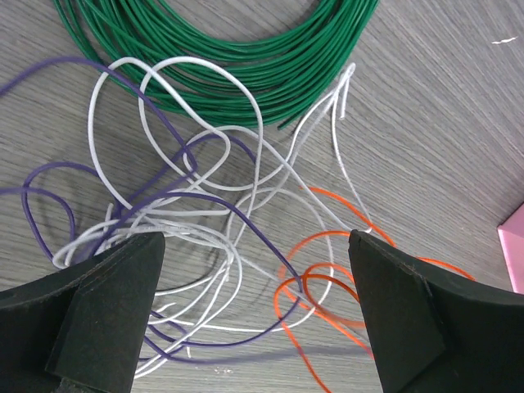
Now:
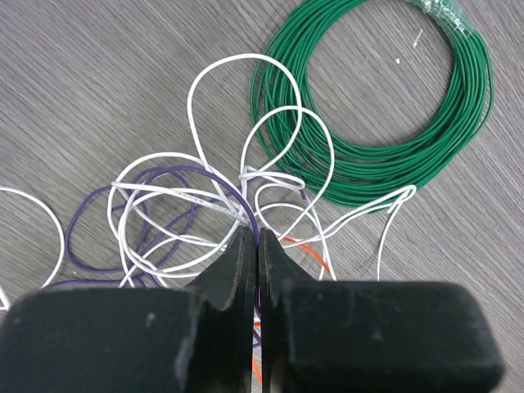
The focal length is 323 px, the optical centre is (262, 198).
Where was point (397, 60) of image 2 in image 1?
out of view
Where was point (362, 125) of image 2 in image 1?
[238, 13]
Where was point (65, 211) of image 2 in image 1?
out of view
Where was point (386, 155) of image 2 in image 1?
[280, 48]
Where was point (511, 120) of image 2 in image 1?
out of view
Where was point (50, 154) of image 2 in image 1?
out of view
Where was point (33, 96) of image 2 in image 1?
out of view
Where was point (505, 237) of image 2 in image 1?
[431, 116]
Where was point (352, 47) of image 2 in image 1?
out of view
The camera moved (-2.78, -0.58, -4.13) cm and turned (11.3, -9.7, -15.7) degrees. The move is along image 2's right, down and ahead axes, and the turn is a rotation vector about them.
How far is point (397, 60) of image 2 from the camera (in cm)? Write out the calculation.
In image 1: out of view, so can't triangulate
Depth by eye ≈ 19.1 cm
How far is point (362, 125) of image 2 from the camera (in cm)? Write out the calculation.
In image 1: (238, 13)
Lens distortion: small
Without the rotation = (238, 13) rotated by (-11.3, 9.7, 15.7) degrees = (331, 95)
Shift in x = 331 - 362 = -31 px
Pixels from centre = 331 - 262 = 69 px
Depth = (focal length · move right - pixels from centre · move ahead) / shift = (323 · (-2.78) - 69 · (-4.13)) / (-31) = (-897.94 - (-284.97)) / (-31) = -612.97 / (-31) = 19.8 cm
